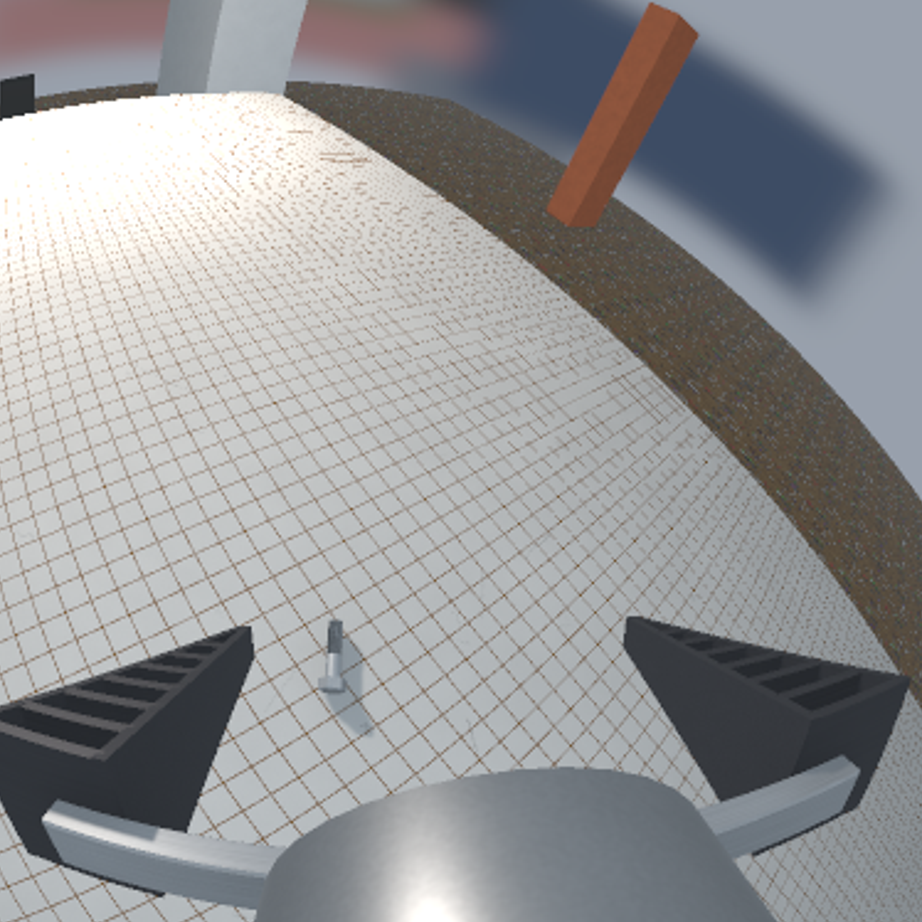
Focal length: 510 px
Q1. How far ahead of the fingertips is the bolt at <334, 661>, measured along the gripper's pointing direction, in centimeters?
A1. 5 centimeters.

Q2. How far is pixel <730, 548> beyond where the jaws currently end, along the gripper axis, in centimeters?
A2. 17 centimeters.

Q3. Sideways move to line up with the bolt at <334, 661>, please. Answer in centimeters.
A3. Left 4 centimeters.

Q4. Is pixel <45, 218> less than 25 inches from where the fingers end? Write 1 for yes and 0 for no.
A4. 1

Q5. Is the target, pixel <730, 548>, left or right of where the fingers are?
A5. Right.

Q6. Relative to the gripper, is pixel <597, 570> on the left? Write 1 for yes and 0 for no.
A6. 0

